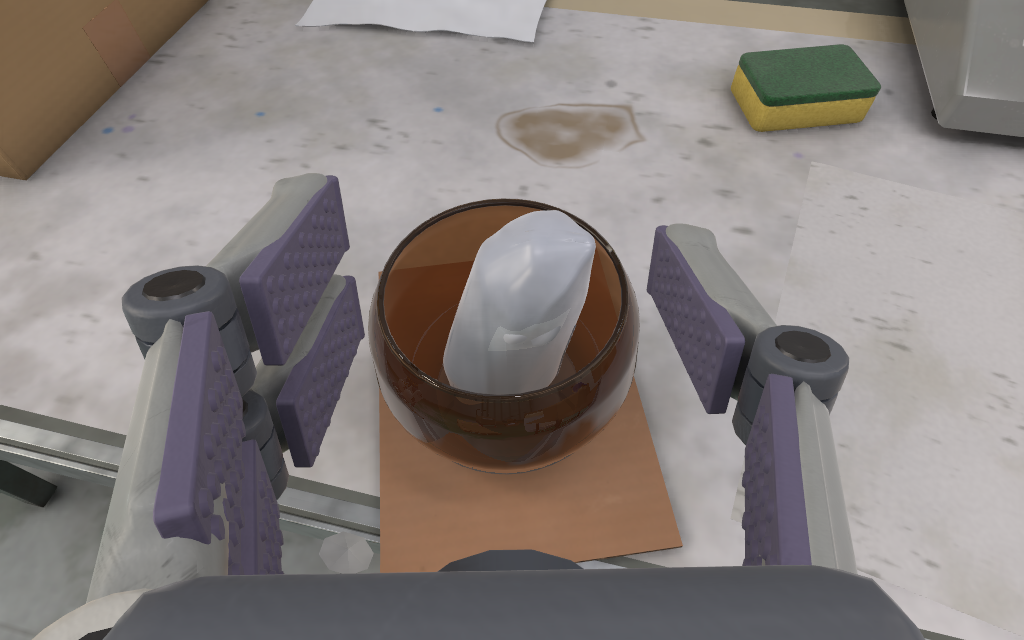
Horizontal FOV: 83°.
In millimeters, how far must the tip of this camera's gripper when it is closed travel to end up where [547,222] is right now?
110

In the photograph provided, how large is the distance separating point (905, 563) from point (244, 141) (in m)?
0.53

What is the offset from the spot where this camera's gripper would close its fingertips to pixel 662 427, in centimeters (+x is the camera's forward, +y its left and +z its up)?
(19.6, -8.7, -6.8)

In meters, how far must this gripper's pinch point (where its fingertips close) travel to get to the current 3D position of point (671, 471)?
0.22

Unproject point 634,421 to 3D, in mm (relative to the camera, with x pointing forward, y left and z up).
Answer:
(327, -69, -57)

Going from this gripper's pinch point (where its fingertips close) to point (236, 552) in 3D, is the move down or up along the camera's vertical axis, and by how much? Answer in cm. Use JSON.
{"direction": "down", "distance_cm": 3.5}

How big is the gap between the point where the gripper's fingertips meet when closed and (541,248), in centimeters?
10.0

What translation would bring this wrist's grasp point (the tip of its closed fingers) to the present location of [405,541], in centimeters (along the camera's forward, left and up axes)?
(16.0, 5.2, -11.9)

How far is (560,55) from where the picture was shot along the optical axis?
0.54 meters

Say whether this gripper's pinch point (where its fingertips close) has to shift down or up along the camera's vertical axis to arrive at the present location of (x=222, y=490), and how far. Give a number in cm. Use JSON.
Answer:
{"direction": "down", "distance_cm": 2.7}

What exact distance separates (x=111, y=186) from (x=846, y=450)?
541 millimetres

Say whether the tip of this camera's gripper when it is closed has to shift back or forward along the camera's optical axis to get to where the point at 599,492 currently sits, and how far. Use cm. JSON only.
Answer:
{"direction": "forward", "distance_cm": 17.2}

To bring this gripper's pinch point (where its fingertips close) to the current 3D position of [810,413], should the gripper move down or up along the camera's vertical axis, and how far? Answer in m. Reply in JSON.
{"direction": "down", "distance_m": 0.021}

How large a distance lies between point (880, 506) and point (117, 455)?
1.357 ft

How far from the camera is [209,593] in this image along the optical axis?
0.02 metres

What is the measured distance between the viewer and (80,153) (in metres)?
0.47

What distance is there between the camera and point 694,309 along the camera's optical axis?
0.12 metres

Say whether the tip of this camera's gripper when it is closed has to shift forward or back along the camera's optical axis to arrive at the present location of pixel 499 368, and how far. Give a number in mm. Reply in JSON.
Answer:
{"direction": "forward", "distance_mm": 138}

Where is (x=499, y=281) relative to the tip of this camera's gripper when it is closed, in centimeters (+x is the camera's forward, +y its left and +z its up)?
(10.6, 0.3, 0.9)

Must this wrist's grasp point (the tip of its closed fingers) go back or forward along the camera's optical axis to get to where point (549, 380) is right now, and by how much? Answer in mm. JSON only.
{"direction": "forward", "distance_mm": 163}
